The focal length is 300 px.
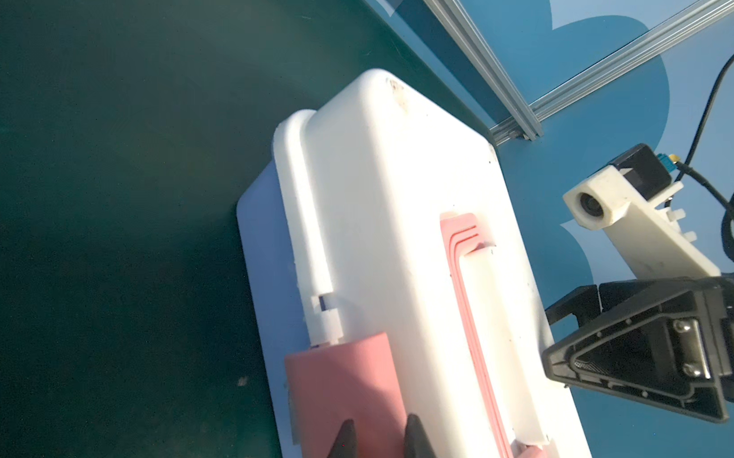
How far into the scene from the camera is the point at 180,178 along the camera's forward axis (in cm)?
17.8

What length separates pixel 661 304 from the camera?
0.470 ft

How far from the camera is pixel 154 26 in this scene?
19.8 centimetres

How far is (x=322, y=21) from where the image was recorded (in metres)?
0.33

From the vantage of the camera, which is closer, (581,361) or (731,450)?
(581,361)

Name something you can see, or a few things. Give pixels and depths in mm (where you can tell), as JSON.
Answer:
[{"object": "pink latch", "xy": [339, 388], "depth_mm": 92}, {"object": "pink-red handle", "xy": [470, 326]}]

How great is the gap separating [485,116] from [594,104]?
0.22 metres

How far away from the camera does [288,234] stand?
14.3 centimetres

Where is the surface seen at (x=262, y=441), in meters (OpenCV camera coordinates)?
(-0.057, 0.110, 0.162)

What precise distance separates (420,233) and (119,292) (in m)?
0.14

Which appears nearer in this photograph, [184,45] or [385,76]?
[385,76]

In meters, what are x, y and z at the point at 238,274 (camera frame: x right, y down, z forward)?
(-0.077, 0.026, 0.183)

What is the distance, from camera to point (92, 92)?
0.16m

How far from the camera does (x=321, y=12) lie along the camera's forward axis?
13.19 inches

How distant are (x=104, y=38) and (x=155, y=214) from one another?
0.312 feet

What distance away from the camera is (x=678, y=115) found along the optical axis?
1.750 feet

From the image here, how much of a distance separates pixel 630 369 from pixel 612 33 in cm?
66.2
